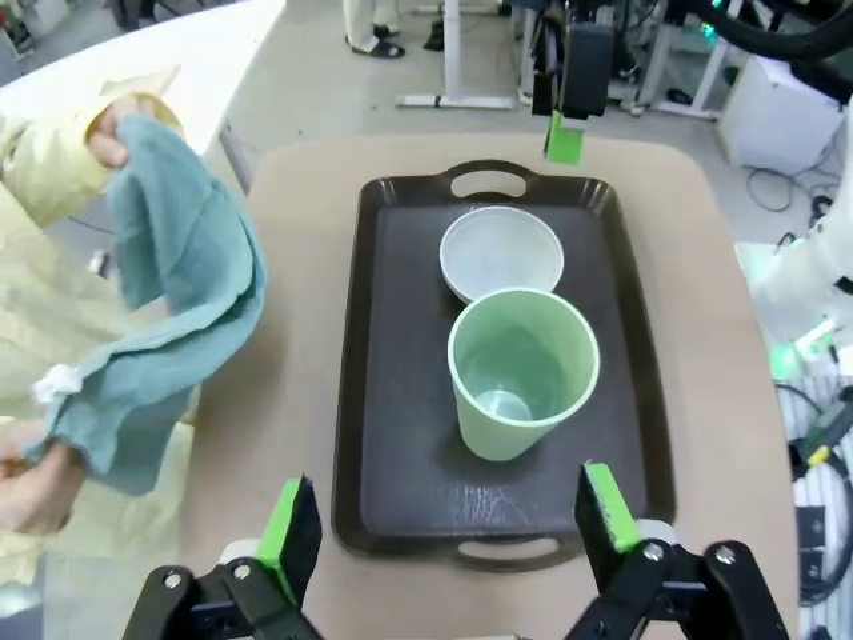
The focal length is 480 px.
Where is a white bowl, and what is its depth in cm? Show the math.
Pixel: (503, 250)
Edges: (440, 260), (560, 242)
Span in pixels = √((560 - 440)² + (260 - 242)²) = 121 px
Real span ≈ 11.5 cm
Distance from the camera = focal length × real span / span in pixels = 480 × 11.5 / 121 = 45.6 cm
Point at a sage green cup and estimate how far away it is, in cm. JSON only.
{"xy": [521, 372], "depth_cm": 38.0}
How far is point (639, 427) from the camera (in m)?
0.41
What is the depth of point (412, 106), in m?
2.00
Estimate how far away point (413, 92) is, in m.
2.05
